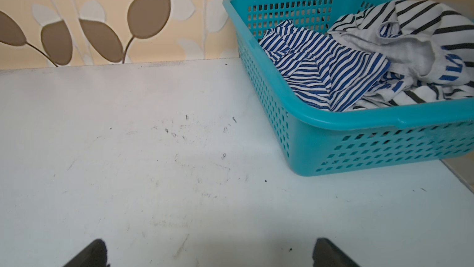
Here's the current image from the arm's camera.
1. 180 mm forward along the gripper axis — would that still leave it short of the striped cloth at pixel (330, 73)? Return a boolean.
True
2. Relative to the gripper, is the striped cloth at pixel (330, 73) on the left? Return a boolean.
False
3. What forward distance along the tool axis separates the fingertips from the blue basket at pixel (330, 142)? A rough figure will do. Answer in a sentence.
Projected onto the approach axis, the distance from the fingertips to the blue basket at pixel (330, 142) comes to 90 mm.
4. How far does the blue basket at pixel (330, 142) sit to either side of the jaws? A rough figure will do. Answer in a sentence.
Measured sideways from the fingers, the position of the blue basket at pixel (330, 142) is 103 mm to the right.
